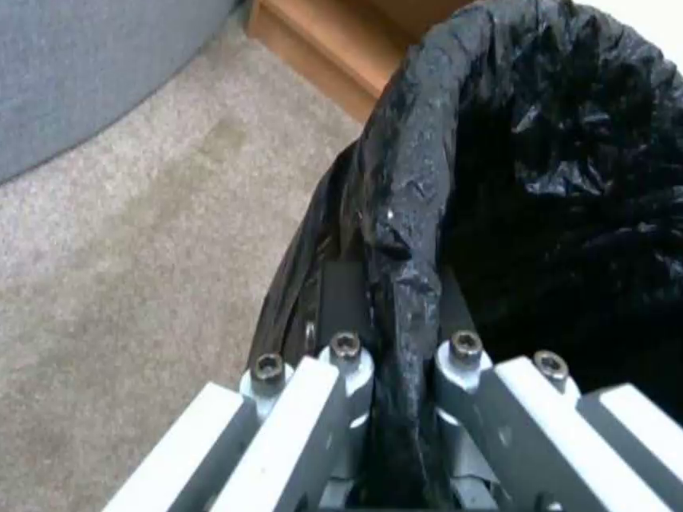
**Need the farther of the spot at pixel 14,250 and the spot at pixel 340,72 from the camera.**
The spot at pixel 340,72.

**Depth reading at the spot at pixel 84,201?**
Around 415 mm.

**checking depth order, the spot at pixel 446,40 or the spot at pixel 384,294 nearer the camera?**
The spot at pixel 384,294.

